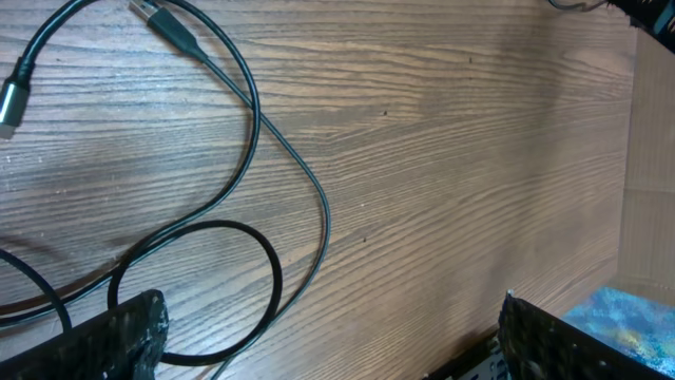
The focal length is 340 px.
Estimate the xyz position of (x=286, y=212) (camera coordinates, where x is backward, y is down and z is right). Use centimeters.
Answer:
(-27.7, 1.8, -4.2)

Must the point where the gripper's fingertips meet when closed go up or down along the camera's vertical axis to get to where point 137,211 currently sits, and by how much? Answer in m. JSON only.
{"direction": "up", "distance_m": 0.020}

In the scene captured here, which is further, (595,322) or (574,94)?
(595,322)

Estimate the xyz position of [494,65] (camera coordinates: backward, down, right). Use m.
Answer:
(-0.395, -0.145, 0.180)

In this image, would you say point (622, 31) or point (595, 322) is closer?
point (622, 31)

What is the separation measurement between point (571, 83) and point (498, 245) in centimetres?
26.6

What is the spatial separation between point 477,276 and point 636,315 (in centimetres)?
51.6

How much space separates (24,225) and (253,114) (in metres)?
0.147

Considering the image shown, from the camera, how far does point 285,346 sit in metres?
0.293

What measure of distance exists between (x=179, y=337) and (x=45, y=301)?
84mm

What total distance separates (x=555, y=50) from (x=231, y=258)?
49.1 cm

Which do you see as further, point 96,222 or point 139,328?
point 96,222

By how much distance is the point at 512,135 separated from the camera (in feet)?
1.420

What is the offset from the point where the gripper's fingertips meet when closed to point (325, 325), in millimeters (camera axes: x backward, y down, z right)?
(-217, 89, -11)

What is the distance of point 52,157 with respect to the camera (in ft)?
0.634

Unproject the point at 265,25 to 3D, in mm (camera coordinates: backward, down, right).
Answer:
(-248, -120, -54)

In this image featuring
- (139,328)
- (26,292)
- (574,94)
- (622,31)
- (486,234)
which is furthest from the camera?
(622,31)

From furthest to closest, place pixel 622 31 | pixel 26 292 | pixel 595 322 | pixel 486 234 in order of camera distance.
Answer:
pixel 595 322 > pixel 622 31 > pixel 486 234 > pixel 26 292

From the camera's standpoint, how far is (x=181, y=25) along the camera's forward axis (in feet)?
0.700

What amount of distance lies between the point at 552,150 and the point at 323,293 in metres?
0.399

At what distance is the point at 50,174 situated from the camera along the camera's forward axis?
194mm

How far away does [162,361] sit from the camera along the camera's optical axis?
0.239 metres

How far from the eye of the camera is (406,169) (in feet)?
1.124

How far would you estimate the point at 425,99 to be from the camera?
1.127 ft

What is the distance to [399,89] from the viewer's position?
32.4cm

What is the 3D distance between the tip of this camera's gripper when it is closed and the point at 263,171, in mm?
183

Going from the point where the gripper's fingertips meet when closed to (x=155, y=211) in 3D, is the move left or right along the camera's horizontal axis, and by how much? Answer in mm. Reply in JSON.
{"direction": "left", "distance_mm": 120}
